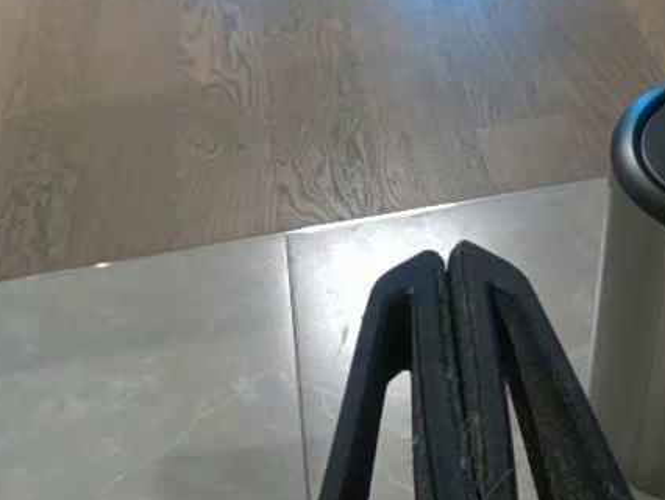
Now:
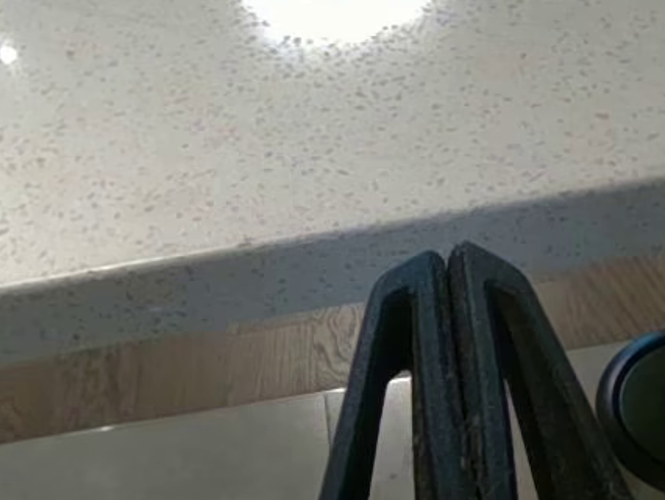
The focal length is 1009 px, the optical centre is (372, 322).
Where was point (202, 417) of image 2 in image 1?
[142, 263]
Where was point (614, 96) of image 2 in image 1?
out of view
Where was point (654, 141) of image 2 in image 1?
out of view
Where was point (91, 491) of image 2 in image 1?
[7, 343]
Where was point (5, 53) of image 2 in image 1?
out of view
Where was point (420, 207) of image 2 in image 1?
out of view
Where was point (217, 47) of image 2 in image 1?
out of view
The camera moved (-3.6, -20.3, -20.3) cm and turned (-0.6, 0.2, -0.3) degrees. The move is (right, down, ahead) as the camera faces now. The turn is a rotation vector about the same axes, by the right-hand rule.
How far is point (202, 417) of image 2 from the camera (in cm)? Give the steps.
In image 1: (142, 263)
Lens distortion: small
Without the rotation = (142, 263) rotated by (0.6, -0.2, 0.3) degrees = (138, 251)
Disparity in y = 251 - 417 = -166 px
Pixels from centre = 251 - 322 = -71 px
Depth = (focal length · move down - pixels from centre · move ahead) / disparity = (1009 · (-20.3) - (-71) · (-20.3)) / (-166) = (-20482.7 - 1441.3) / (-166) = -21924 / (-166) = 132.1 cm
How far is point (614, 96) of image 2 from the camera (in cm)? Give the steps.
In image 1: out of view, so can't triangulate
Depth by eye ≈ 38.4 cm
